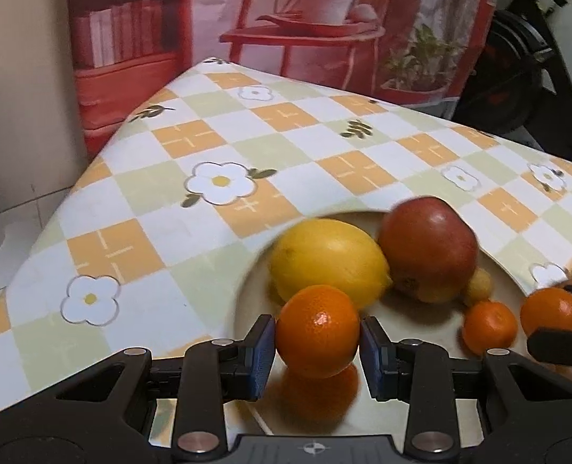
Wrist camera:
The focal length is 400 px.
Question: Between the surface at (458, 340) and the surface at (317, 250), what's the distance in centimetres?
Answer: Roughly 11.0 cm in a straight line.

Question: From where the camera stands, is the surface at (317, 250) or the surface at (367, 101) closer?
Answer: The surface at (317, 250) is nearer.

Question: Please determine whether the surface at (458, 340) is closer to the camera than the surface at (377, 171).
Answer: Yes

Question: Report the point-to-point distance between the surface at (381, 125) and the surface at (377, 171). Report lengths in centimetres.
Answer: My estimate is 9.5 cm.

